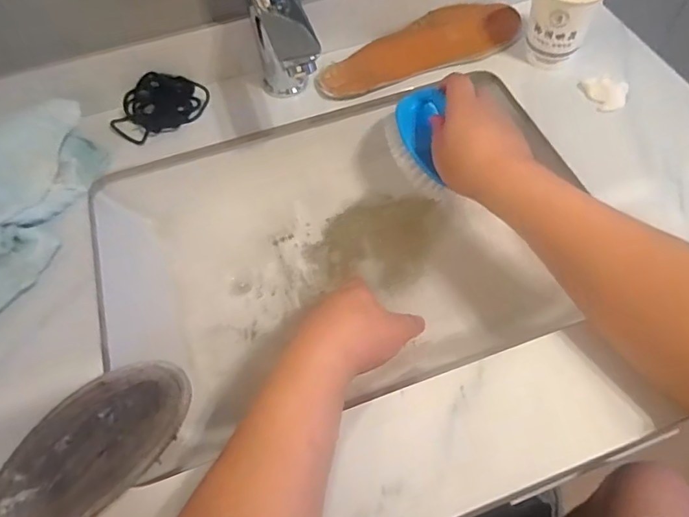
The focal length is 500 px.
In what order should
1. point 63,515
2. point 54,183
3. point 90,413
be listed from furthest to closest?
point 54,183 > point 90,413 > point 63,515

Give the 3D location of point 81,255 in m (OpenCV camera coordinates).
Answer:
(-0.236, -0.003, 0.457)

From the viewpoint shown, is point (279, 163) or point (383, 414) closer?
point (383, 414)

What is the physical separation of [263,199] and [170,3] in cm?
21.4

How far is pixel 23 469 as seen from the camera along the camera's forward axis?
358 millimetres

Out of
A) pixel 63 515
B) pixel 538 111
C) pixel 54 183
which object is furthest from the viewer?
pixel 538 111

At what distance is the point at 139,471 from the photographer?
0.357 m

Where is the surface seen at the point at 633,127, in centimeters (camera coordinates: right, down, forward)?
(28.8, -13.0, 48.8)

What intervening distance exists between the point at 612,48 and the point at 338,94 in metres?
0.312

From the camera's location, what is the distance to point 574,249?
0.356 meters

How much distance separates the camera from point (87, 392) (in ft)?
1.270

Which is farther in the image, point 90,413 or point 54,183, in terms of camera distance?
point 54,183

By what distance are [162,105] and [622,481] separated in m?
0.723

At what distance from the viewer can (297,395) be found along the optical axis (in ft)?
1.034

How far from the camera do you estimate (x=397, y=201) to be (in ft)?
1.898

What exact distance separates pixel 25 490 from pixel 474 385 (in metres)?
0.323

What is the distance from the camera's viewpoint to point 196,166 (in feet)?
1.677

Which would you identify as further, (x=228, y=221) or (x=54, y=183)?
(x=228, y=221)

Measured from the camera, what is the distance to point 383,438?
35.8 cm

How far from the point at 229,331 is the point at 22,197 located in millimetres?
219

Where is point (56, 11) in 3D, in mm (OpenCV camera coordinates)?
(-271, -232, 479)

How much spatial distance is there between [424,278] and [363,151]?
167mm

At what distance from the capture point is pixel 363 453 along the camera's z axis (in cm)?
35.4
